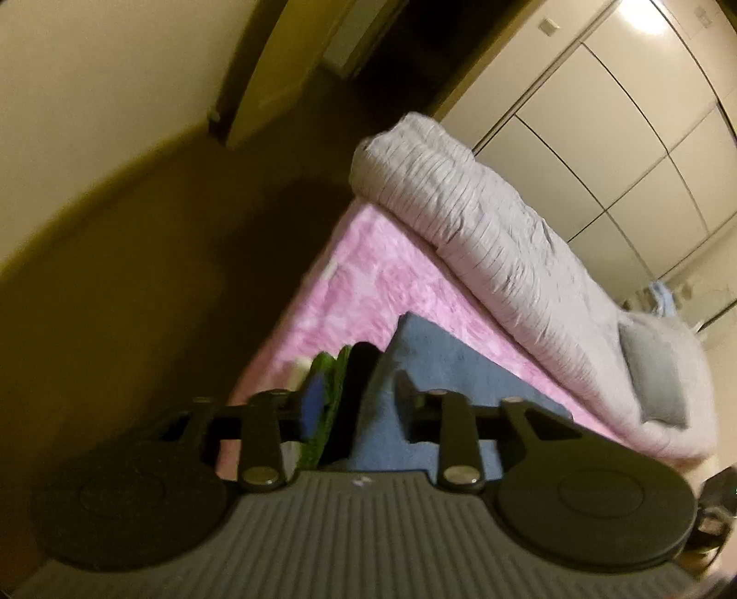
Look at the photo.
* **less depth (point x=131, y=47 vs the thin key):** Can't see any thin key.
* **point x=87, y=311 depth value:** 75.1 centimetres.
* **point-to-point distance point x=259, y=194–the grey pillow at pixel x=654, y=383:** 171.2 centimetres.
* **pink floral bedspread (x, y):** x=369, y=277
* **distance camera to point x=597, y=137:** 150.7 centimetres.
